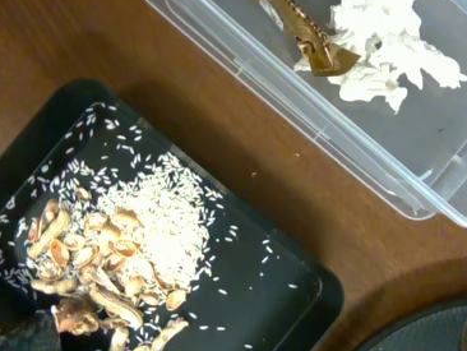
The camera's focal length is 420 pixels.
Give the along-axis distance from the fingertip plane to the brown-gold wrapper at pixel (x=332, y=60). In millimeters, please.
Roughly 251 mm.
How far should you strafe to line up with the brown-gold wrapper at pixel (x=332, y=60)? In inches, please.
2.0 in to the right.
